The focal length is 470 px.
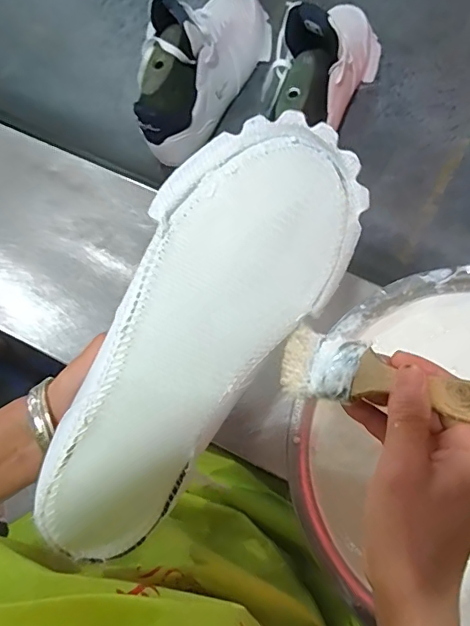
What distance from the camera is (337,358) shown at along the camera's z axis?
26.6 centimetres

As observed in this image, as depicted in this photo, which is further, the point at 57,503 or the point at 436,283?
the point at 436,283

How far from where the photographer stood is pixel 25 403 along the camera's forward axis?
35.7 centimetres

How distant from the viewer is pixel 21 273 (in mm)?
621

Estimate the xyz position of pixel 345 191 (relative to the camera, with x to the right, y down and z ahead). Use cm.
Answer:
(7.0, -7.3, 29.1)

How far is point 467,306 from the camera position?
0.426m

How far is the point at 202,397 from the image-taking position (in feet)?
0.924

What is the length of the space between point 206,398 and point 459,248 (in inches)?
16.22

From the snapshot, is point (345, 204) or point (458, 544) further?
point (345, 204)

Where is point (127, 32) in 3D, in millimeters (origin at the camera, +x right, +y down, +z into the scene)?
(-152, -417, 786)

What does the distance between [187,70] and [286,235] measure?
431 millimetres

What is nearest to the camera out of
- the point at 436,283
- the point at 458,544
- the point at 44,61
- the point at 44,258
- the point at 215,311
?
the point at 458,544

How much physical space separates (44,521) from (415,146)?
0.588m

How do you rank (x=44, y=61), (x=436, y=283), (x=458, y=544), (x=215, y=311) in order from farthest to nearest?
(x=44, y=61) → (x=436, y=283) → (x=215, y=311) → (x=458, y=544)

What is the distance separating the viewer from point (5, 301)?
2.014ft

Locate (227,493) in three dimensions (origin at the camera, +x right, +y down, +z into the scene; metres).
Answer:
(-0.005, 0.184, 0.462)

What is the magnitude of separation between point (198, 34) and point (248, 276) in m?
0.456

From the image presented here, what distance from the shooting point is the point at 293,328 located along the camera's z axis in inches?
11.20

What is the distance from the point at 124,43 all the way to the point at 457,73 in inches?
19.28

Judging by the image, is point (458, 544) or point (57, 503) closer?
point (458, 544)

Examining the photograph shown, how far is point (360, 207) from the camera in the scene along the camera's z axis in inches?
11.62

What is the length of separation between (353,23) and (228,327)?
58.2cm

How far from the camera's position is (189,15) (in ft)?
1.969
